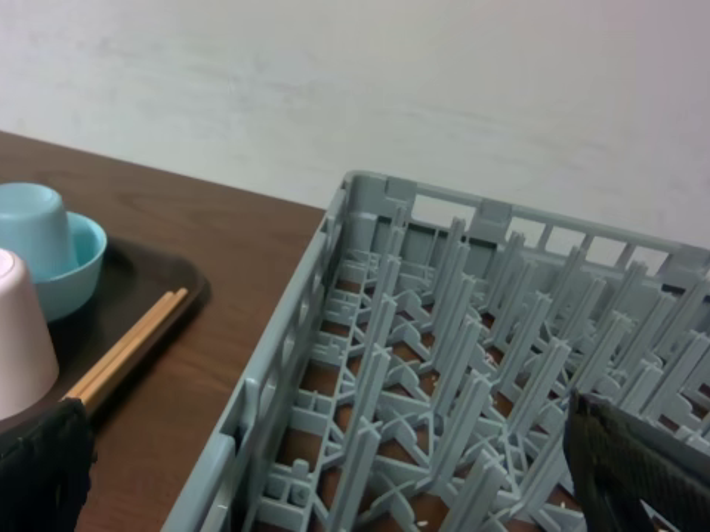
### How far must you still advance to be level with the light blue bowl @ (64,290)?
22.6 cm.

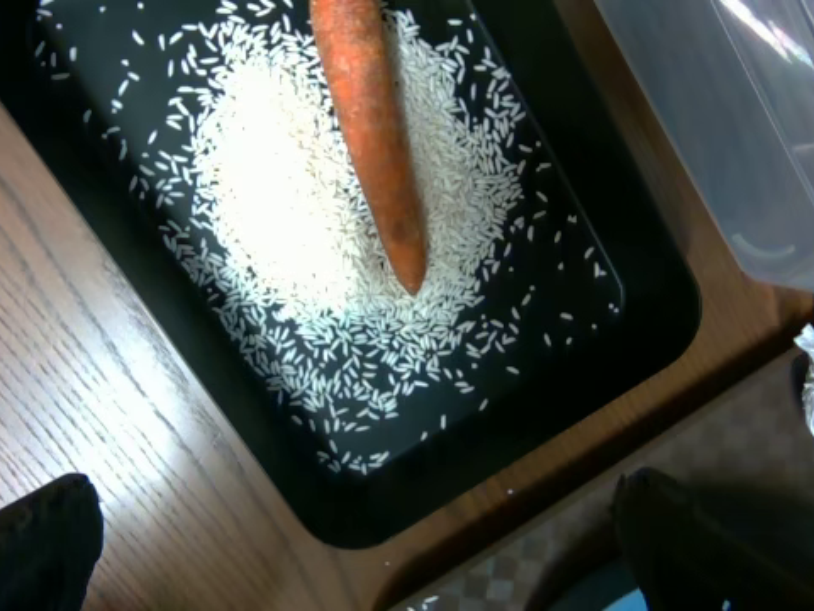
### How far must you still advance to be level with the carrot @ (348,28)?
15.8 cm.

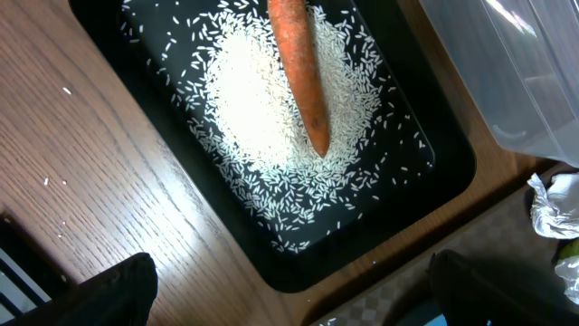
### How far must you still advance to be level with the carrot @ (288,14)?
15.8 cm.

